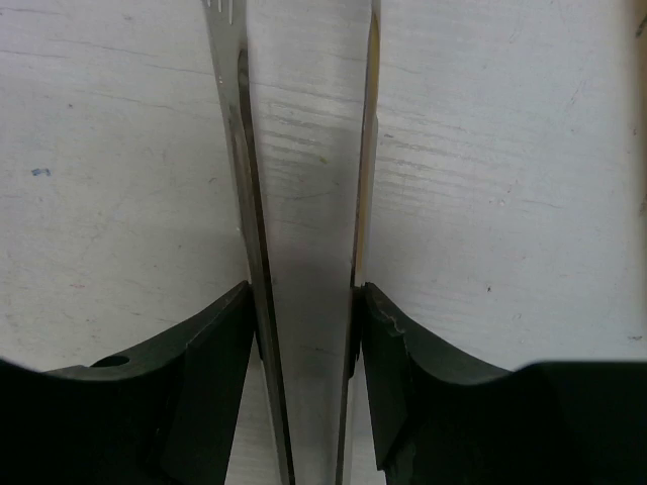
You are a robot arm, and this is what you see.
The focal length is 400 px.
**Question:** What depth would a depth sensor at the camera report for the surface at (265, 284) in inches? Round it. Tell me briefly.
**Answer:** Approximately 6 inches.

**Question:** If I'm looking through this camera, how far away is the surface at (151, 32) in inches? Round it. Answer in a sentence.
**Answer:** It's roughly 5 inches from the lens.

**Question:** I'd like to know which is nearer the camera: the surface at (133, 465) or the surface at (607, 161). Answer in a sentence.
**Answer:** The surface at (133, 465) sits closer.

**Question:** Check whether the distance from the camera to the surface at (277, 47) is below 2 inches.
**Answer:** No.

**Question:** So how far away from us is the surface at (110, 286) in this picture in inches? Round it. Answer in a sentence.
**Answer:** The camera is 6 inches from the surface at (110, 286).

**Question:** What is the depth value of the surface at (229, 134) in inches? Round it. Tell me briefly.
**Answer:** Estimated at 6 inches.

